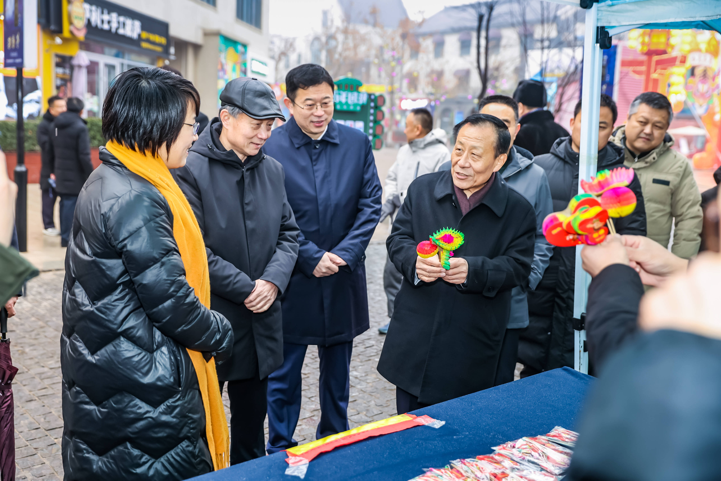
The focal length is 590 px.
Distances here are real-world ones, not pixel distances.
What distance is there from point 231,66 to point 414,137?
19.0 meters

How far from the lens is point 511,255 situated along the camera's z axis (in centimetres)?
267

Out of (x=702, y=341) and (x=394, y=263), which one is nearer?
(x=702, y=341)

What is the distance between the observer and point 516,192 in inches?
110

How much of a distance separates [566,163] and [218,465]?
2.74 metres

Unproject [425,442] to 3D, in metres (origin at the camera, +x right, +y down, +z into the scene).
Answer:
(0.20, 0.63, 1.86)

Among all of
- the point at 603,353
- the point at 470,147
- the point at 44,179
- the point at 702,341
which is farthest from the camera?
the point at 44,179

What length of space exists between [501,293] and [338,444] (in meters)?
1.22

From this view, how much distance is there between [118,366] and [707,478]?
1.61 m

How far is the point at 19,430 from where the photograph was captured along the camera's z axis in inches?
133

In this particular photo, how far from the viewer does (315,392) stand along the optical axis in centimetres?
411

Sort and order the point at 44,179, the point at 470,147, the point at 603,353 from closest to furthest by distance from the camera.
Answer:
the point at 603,353 → the point at 470,147 → the point at 44,179

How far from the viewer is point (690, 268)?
31.6 inches

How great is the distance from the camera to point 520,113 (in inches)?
197

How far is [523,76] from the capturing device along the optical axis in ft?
89.7

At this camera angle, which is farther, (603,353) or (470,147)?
(470,147)

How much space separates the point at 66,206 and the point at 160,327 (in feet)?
23.4

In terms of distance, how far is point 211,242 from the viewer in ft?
8.71

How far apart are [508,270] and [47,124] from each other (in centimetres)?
790

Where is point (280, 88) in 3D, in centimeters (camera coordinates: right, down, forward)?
(-306, -584, 2277)

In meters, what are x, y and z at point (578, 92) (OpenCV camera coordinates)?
(4.65, -3.16, 12.66)

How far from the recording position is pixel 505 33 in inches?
1604
